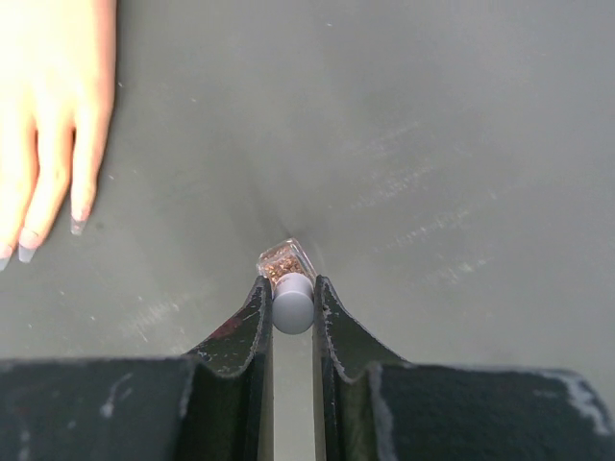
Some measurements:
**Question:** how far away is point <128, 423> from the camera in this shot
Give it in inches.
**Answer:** 1.2in.

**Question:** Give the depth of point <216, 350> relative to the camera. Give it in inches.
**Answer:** 3.2in.

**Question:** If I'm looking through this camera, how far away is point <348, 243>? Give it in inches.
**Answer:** 8.2in.

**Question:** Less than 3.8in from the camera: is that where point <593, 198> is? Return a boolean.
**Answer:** False

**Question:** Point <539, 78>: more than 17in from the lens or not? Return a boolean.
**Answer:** False

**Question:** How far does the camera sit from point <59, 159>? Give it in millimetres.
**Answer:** 200mm.

